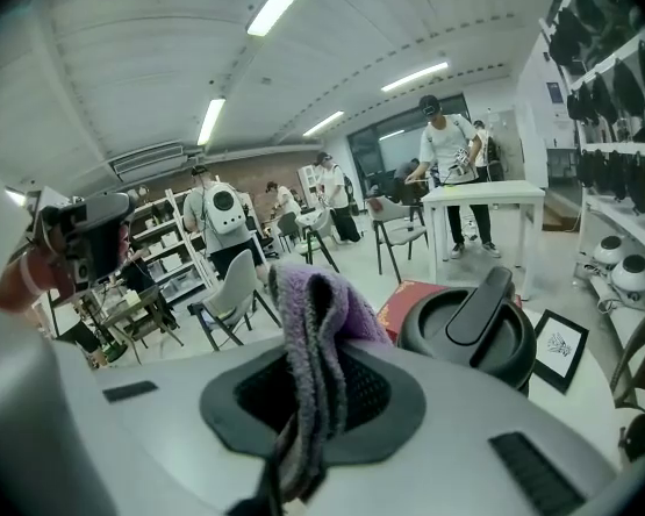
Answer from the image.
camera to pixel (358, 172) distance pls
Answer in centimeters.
520.4 cm
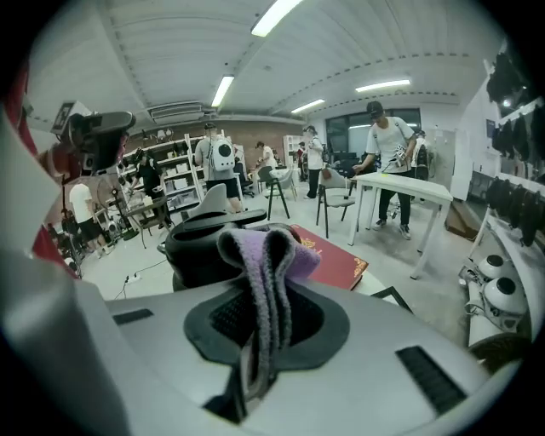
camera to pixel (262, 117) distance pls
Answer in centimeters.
394.4 cm
